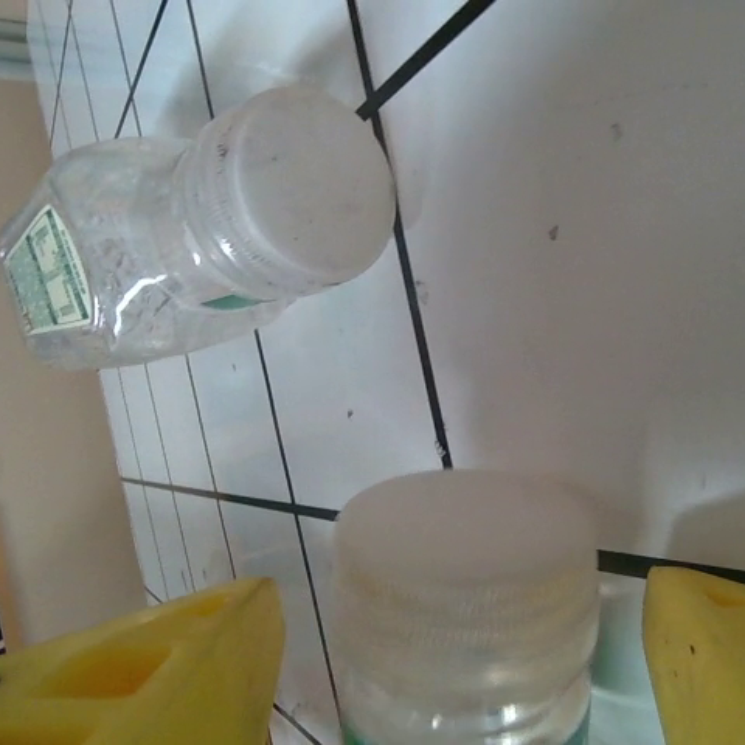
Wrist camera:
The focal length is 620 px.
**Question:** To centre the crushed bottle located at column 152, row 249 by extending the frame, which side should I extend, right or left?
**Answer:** Left

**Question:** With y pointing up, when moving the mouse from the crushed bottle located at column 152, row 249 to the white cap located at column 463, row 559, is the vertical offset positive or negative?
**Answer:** Negative

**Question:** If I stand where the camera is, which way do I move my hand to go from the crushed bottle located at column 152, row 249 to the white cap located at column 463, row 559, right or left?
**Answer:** Right

